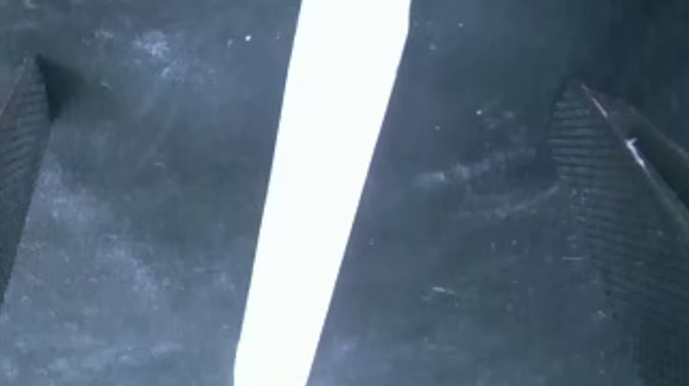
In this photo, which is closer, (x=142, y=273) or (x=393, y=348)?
(x=142, y=273)

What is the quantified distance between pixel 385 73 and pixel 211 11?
3.0 cm

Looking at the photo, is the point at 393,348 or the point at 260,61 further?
the point at 393,348

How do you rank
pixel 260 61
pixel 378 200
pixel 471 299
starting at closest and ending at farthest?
1. pixel 260 61
2. pixel 378 200
3. pixel 471 299

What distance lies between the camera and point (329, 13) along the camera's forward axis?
0.335 feet

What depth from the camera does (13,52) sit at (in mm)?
111

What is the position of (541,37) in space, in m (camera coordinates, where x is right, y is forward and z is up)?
(0.033, 0.121, 0.026)

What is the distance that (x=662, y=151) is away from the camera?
108 mm

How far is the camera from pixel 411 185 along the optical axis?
0.457ft

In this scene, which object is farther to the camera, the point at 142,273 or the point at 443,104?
the point at 142,273

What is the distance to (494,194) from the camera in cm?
14.3

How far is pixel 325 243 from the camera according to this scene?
0.439 feet

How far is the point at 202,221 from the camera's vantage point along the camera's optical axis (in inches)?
5.52

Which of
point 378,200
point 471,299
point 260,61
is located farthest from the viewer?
point 471,299

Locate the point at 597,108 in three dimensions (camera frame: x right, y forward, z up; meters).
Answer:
(0.040, 0.118, 0.014)

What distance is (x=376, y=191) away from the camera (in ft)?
0.458

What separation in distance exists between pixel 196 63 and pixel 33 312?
76 millimetres

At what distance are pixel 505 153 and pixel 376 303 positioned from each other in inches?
1.85

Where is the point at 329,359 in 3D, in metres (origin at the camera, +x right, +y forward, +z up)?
(-0.004, 0.173, -0.040)

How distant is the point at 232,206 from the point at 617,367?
0.107 metres

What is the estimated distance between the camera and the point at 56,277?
0.480 feet

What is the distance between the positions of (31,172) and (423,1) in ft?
0.232

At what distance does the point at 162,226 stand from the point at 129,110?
0.029 meters
